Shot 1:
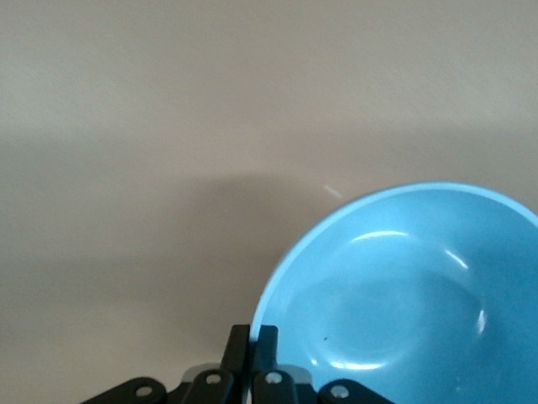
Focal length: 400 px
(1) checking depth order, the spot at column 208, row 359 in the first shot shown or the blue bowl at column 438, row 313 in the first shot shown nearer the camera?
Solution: the blue bowl at column 438, row 313 in the first shot shown
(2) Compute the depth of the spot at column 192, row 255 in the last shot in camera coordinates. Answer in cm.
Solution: 27.5 cm
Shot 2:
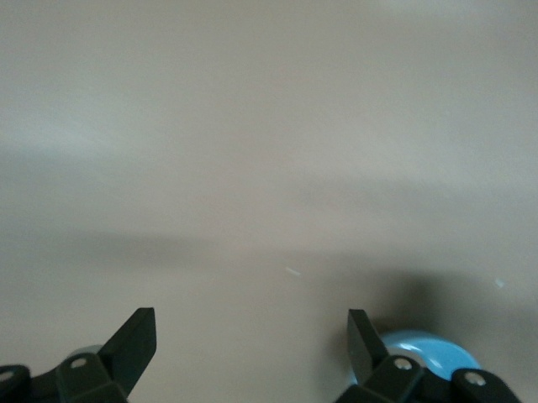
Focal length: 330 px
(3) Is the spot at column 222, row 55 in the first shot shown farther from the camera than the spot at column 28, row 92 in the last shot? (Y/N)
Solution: N
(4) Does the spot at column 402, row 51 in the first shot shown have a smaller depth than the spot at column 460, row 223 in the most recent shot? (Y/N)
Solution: Y
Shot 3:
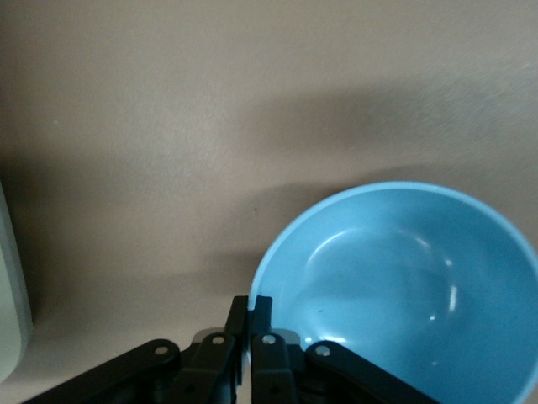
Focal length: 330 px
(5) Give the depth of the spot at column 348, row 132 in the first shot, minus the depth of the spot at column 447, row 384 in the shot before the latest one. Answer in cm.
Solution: 16.3 cm
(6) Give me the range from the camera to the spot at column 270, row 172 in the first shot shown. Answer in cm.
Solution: 26.6 cm
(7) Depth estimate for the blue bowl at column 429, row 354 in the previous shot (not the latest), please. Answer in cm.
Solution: 31.9 cm
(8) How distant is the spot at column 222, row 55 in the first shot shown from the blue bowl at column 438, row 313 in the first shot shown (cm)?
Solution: 19.1 cm
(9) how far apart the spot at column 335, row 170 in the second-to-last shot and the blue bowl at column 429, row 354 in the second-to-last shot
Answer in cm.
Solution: 20.4 cm
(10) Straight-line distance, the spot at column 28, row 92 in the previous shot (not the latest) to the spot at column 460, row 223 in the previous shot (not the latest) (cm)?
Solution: 43.6 cm
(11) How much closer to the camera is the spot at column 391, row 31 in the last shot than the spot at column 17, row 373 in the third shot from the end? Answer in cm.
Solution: 12.2 cm
